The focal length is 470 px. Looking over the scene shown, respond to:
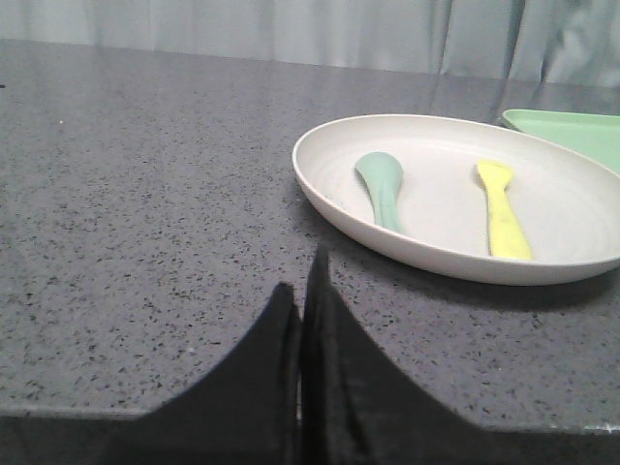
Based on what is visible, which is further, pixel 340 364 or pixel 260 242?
pixel 260 242

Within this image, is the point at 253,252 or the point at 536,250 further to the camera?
the point at 536,250

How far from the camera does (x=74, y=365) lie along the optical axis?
182mm

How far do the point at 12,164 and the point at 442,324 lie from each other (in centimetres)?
30.4

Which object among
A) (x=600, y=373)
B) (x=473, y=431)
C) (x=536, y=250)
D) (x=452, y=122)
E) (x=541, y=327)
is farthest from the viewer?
(x=452, y=122)

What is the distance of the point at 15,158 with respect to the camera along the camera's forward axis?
34.2 cm

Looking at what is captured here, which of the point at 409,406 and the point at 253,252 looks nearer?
the point at 409,406

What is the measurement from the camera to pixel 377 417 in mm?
63

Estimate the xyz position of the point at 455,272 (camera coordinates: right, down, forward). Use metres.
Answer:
(0.072, 0.030, 0.235)

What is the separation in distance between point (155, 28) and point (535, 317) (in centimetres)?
65.5

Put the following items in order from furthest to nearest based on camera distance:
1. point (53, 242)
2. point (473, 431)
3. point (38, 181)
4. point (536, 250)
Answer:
1. point (38, 181)
2. point (536, 250)
3. point (53, 242)
4. point (473, 431)

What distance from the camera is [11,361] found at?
0.181 meters

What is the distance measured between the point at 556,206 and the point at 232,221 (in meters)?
0.224

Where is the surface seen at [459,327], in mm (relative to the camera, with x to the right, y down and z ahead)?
(68, 54, 219)

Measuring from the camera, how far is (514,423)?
175 mm

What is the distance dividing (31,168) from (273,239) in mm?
186

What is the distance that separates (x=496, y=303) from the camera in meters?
0.237

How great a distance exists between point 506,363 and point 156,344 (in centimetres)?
14.6

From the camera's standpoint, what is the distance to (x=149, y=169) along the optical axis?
0.346 meters

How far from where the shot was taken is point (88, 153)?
360 millimetres

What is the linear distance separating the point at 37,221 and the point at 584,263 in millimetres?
286

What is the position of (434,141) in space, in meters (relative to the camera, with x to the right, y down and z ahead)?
(0.106, -0.059, 0.409)

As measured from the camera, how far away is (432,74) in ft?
2.441
